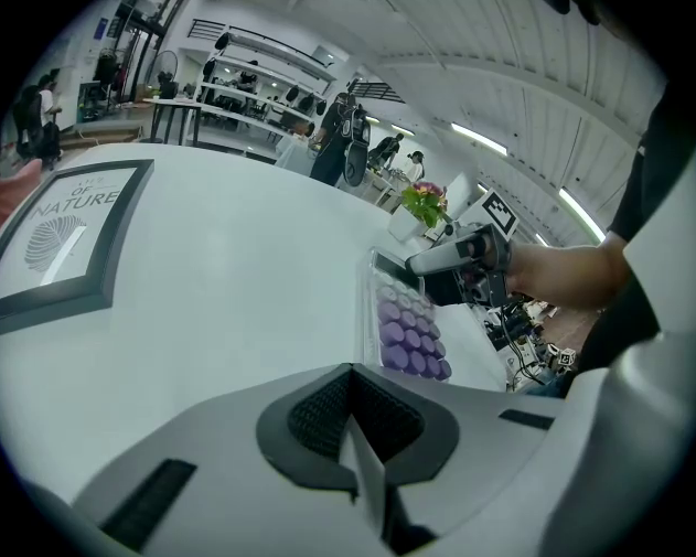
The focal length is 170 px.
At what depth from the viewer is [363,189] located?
3.115 meters

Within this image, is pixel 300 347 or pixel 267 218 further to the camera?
pixel 267 218

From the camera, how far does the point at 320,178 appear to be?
5.495 ft

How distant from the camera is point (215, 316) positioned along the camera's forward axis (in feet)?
0.291

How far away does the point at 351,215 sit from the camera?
1.096ft

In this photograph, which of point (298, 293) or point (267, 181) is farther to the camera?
point (267, 181)

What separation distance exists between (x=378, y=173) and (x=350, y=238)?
3.447 meters

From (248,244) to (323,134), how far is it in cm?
196.2

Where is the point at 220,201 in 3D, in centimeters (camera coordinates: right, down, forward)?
(-14.5, -8.9, 15.3)

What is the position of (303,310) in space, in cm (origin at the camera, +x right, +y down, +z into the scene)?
(-3.6, 2.6, 13.3)

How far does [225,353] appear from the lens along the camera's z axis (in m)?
0.080

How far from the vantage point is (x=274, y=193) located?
0.746 feet

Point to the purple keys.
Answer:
(409, 334)

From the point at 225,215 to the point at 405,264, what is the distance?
216mm

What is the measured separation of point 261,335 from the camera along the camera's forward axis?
0.101m

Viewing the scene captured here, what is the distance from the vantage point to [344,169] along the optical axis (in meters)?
1.509

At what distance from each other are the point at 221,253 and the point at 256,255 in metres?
0.031

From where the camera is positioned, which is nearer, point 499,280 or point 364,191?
point 499,280
